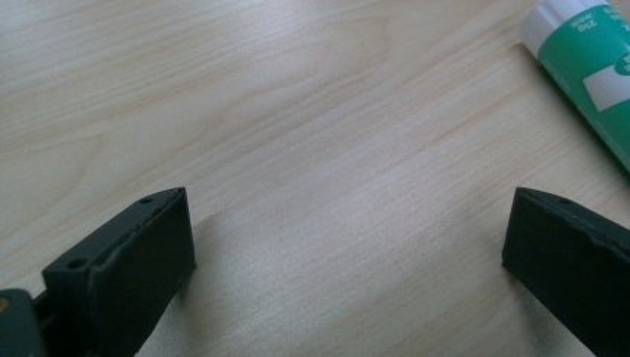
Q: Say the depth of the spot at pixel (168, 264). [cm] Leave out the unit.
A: 7
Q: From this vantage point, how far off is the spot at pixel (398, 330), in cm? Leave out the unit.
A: 9
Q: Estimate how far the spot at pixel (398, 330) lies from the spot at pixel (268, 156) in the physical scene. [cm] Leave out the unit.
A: 7
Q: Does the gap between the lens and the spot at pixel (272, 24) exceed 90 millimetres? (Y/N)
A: Y.
